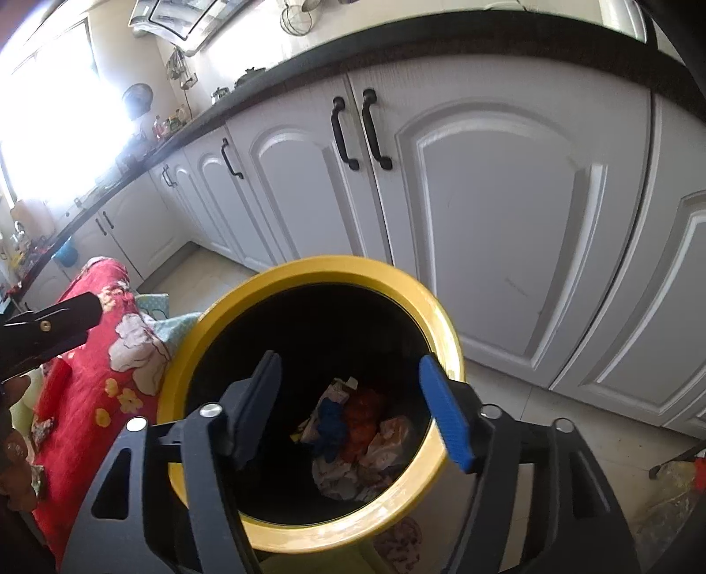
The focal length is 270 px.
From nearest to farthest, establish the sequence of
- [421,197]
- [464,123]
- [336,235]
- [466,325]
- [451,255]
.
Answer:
[464,123] → [421,197] → [451,255] → [466,325] → [336,235]

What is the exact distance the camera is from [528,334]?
0.404 metres

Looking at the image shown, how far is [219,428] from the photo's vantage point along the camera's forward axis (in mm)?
66

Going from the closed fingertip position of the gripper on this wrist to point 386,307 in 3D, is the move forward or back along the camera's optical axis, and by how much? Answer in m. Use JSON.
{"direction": "forward", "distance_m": 0.124}

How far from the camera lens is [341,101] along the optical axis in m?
0.325

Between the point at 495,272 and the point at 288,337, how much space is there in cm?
31.7

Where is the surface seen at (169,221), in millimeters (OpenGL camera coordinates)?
(-1175, 440, -1423)

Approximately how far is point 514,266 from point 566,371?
0.862ft

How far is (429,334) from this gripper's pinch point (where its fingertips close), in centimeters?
8.6

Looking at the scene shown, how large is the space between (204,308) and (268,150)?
907 mm

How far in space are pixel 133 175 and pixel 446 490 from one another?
2035mm

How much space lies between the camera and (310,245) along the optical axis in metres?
0.663

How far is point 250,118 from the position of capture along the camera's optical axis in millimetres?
459

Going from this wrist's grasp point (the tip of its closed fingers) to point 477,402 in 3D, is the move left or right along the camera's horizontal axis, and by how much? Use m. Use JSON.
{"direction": "right", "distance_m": 0.042}

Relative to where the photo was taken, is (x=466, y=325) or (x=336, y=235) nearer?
(x=466, y=325)

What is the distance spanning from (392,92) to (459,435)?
363 mm

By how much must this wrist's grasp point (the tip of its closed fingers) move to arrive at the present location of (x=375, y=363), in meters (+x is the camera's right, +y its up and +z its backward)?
(0.031, -0.060, -0.221)

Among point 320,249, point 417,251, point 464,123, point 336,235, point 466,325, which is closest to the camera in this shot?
point 464,123

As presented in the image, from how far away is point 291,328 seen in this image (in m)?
0.321

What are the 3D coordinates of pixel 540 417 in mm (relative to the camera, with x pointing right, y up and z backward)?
(452, -306, -477)

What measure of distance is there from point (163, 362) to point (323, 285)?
18.3cm

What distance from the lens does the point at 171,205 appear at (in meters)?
1.290

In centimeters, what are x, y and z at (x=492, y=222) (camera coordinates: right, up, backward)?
(19.2, 9.2, -32.5)

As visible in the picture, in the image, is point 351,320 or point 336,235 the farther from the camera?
point 336,235

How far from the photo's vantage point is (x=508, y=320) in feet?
1.369

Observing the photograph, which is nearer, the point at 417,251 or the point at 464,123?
the point at 464,123

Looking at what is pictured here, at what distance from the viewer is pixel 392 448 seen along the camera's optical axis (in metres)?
0.281
